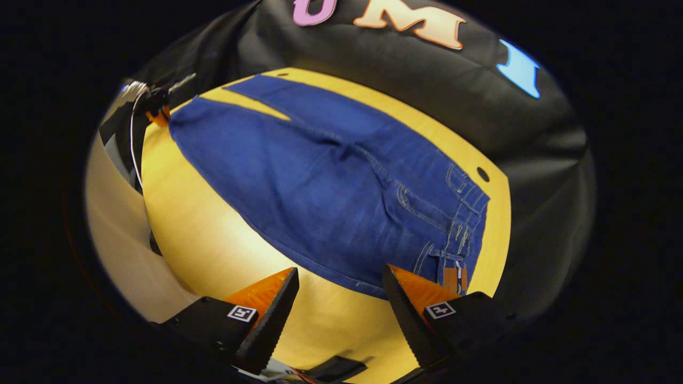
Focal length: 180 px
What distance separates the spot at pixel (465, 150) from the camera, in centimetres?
roughly 38.5 cm
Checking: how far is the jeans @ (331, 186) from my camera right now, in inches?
roughly 9.2 in
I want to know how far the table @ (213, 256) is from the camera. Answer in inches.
roughly 6.4 in
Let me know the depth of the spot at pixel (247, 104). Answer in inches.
roughly 13.0 in
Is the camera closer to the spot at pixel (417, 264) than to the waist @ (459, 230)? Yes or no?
yes
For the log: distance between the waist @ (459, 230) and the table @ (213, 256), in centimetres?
roughly 35.7 cm
